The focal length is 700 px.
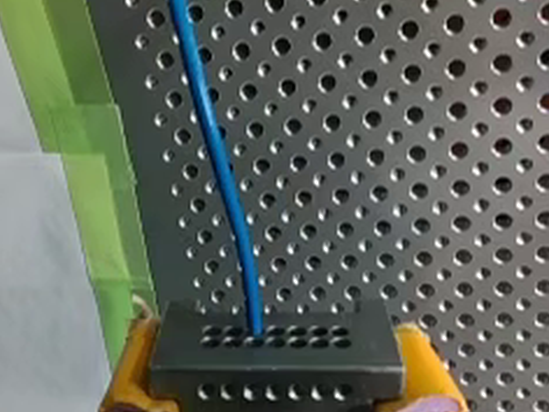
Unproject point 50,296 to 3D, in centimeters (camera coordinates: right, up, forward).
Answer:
(-14.4, -5.8, 44.5)

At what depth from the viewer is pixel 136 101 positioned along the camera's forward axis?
37.0 cm

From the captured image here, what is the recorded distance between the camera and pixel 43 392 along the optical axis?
0.487 m

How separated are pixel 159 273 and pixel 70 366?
111 mm

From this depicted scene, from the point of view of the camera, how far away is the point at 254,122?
1.193 feet

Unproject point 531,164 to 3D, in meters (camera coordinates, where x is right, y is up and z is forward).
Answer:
(0.125, 0.020, 0.346)

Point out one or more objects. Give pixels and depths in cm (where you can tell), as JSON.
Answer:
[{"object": "thin blue cable", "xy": [212, 147]}, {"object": "perforated metal table", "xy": [524, 180], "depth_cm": 34.9}]

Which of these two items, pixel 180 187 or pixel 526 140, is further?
pixel 180 187

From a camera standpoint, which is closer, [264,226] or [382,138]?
[382,138]

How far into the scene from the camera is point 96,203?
40.3 centimetres

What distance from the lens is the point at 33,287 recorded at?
444 millimetres

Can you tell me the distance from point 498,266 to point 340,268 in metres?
0.084

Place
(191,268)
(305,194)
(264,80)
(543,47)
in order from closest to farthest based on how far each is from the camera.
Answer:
(543,47), (264,80), (305,194), (191,268)

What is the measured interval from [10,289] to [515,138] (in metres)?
0.320

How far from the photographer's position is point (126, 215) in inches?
15.81

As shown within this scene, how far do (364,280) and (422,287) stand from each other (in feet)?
0.107

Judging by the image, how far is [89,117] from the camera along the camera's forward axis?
379mm

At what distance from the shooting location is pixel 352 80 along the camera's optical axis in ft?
1.128
